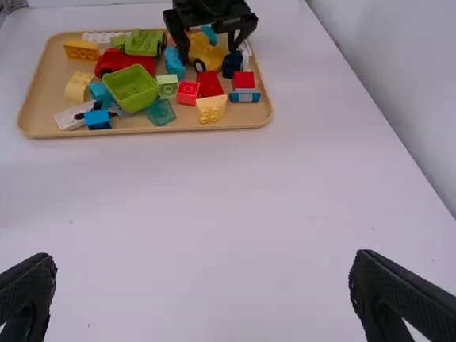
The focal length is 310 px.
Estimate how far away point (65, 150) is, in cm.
43.1
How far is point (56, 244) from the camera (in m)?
0.35
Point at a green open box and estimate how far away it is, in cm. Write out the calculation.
Location: (132, 89)
Opposite edges: (113, 98), (153, 77)
Apparent size = √((153 - 113)² + (98 - 77)²) = 45 px
Actual size ≈ 6.8 cm
Depth = focal length × actual size / apparent size = 310 × 6.8 / 45 = 46.8 cm
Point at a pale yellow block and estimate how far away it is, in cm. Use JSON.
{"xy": [212, 109], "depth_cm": 45.2}
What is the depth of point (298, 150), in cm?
44.6
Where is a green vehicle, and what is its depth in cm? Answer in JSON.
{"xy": [143, 43], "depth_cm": 53.6}
